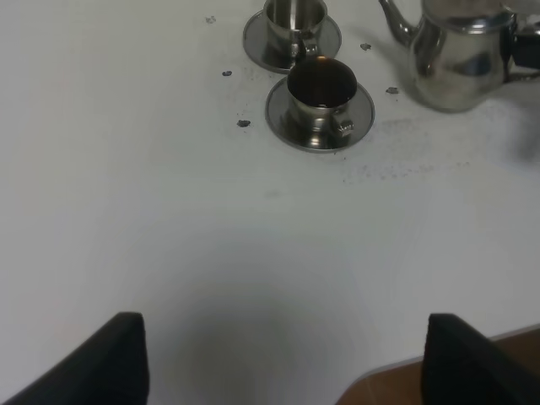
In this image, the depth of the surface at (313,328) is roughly 33.9 centimeters.
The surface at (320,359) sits 32.9 centimeters from the camera.
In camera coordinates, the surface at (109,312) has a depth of 34.5 centimeters.
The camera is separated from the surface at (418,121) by 42.9 centimeters.
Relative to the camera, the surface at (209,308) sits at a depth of 34.6 centimeters.
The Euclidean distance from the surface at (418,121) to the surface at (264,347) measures 22.6 centimeters.
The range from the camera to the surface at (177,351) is 33.2 centimeters.
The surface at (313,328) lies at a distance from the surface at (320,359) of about 2.0 centimeters.
